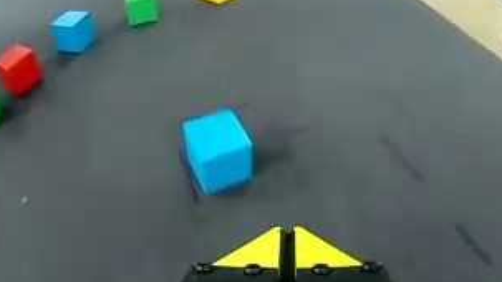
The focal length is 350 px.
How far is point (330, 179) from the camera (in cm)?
20.6
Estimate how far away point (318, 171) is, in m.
0.210
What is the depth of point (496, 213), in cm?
19.5
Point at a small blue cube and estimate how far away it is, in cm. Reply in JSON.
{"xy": [217, 141], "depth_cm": 18.1}
